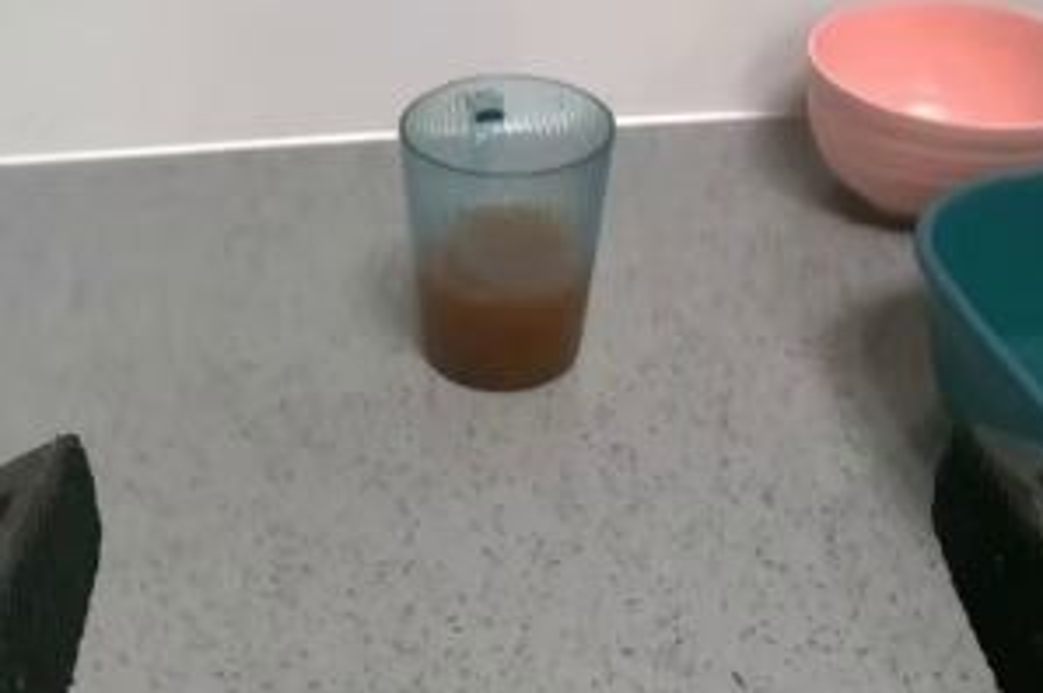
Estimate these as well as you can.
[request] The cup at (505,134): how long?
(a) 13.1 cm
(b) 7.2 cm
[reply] (a)
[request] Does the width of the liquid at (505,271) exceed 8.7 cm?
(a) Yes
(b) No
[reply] (b)
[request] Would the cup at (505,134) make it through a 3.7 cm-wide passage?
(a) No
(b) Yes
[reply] (a)
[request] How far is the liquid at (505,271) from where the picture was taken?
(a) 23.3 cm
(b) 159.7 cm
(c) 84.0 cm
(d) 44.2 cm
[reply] (d)
